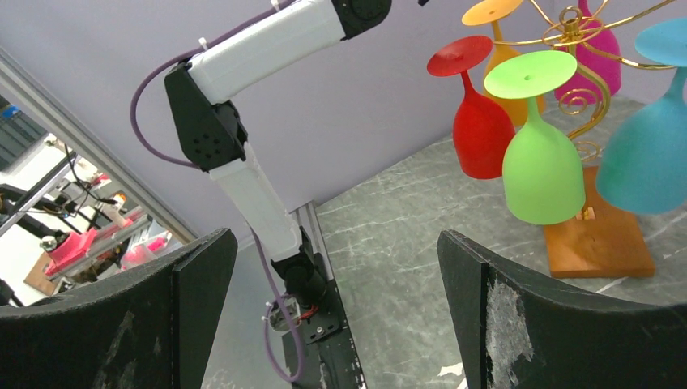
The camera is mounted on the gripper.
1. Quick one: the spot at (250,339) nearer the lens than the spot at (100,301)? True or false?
false
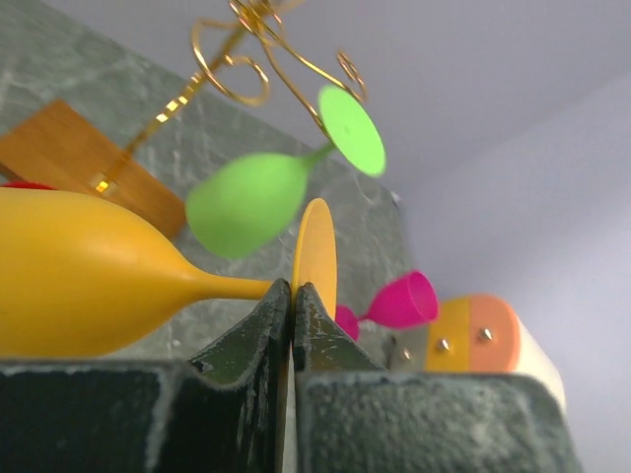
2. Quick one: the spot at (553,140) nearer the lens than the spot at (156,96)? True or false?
false
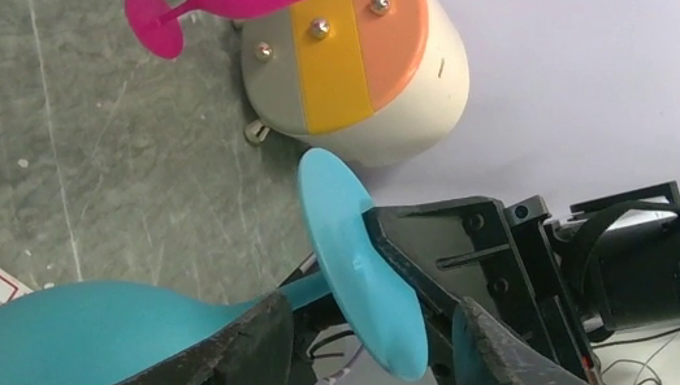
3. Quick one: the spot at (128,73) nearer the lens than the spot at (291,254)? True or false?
true
